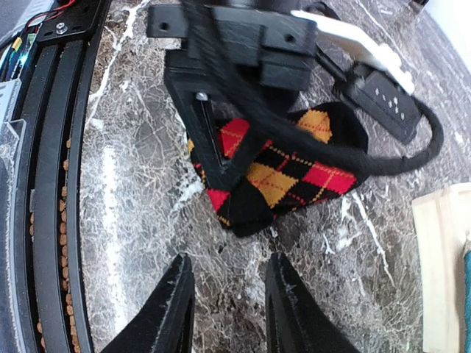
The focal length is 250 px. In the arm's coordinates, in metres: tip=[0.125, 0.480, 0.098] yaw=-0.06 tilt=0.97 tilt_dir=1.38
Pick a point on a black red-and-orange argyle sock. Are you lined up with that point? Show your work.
Black red-and-orange argyle sock: at (283, 182)
Spot straight below the gripper: (207, 266)
Error right in the image ≈ 0.051 m
Error up in the image ≈ 0.058 m
Image right, in the arm's axes = (cos(yaw), sin(yaw)) = (cos(-0.06), sin(-0.06)) = (0.998, -0.060)
Image up, in the arm's axes = (-sin(yaw), cos(yaw)) = (0.060, 0.998)
Move = error right × image right + error up × image up = 0.051 × (0.998, -0.060) + 0.058 × (0.060, 0.998) = (0.054, 0.055) m
Target = tip + move = (0.125, 0.480) + (0.054, 0.055) = (0.179, 0.535) m
Distance to move = √(0.054² + 0.055²) = 0.077 m
Lined up (within 0.02 m)? 0.077 ≥ 0.02, so no
